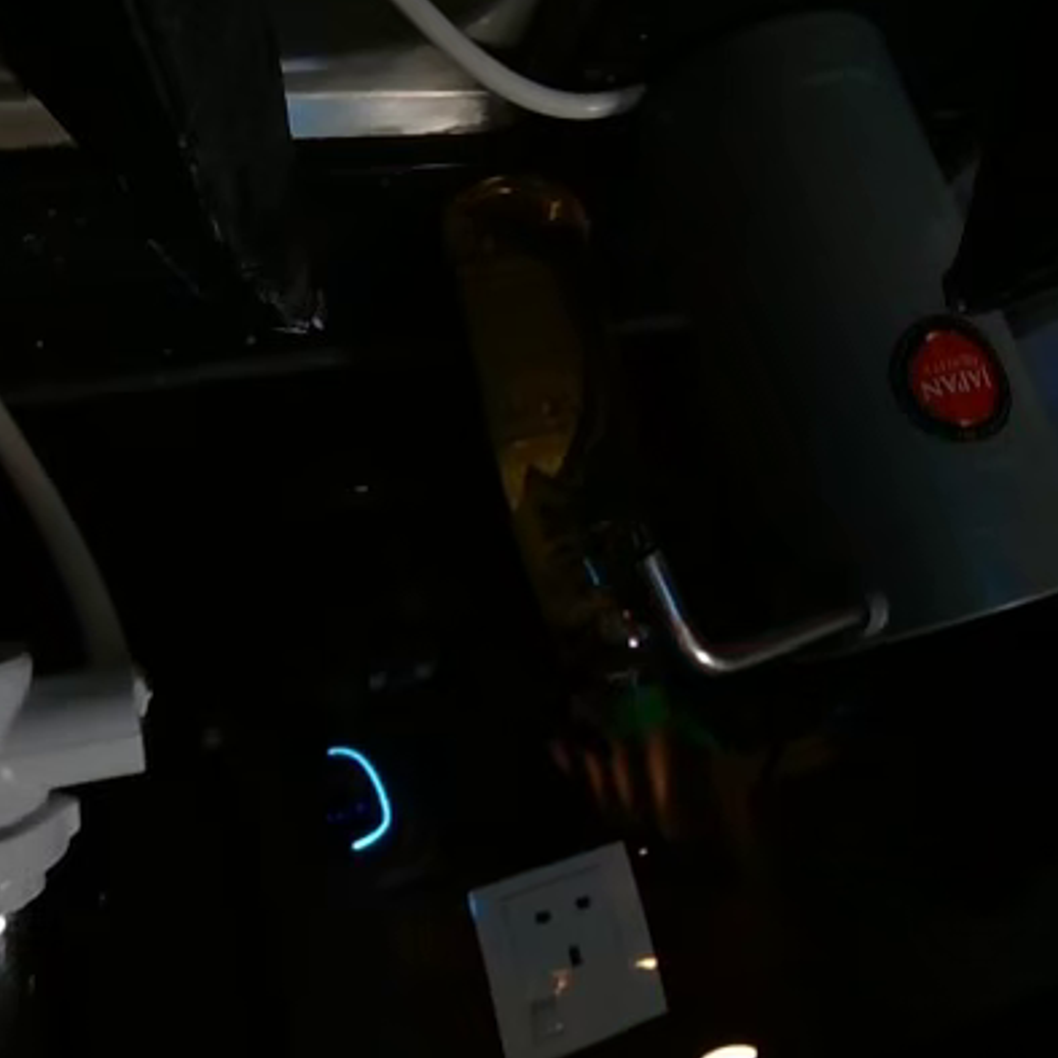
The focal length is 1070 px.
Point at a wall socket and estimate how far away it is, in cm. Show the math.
Position in the image: (565, 949)
Edges: (490, 980), (651, 936)
Size in pixels = √((651 - 490)² + (980 - 936)²) = 167 px
Physical size ≈ 7.8 cm
Distance from the camera = focal length · physical size / size in pixels = 1070 · 7.8 / 167 = 50.0 cm
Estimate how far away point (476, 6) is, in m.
0.434
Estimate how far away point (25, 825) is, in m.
0.258
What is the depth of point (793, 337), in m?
0.401
